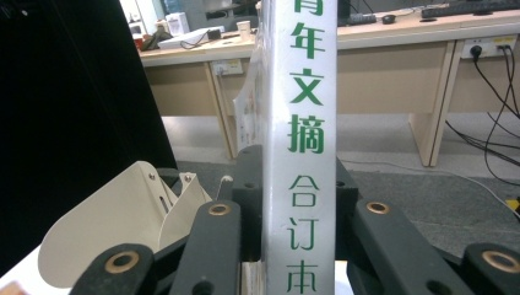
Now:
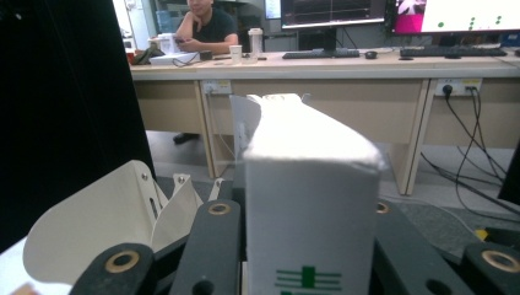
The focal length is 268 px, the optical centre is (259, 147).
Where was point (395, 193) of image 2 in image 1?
[418, 165]
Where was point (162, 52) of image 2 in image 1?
[170, 34]
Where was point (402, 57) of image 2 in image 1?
[424, 18]
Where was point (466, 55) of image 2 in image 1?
[499, 10]
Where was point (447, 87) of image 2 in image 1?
[475, 49]
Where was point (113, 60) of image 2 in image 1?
[121, 49]
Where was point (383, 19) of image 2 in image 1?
out of view
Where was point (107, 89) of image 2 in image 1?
[119, 78]
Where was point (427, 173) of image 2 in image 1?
[452, 142]
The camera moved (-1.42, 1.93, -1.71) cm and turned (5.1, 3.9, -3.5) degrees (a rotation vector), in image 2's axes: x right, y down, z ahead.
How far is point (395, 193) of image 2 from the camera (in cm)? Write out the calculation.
In image 1: (418, 165)
Lens distortion: small
Corrected for the turn = (418, 165) rotated by (-5.1, -3.9, 3.5) degrees = (394, 197)
Shift in y = 197 - 193 = 4 px, too small to triangulate
Estimated depth ~ 154.9 cm
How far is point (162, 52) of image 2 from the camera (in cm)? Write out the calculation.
In image 1: (170, 34)
Lens distortion: small
Corrected for the turn = (170, 34) rotated by (-5.1, -3.9, 3.5) degrees = (159, 53)
Shift in x = 159 - 162 = -3 px, too small to triangulate
Estimated depth ~ 185.4 cm
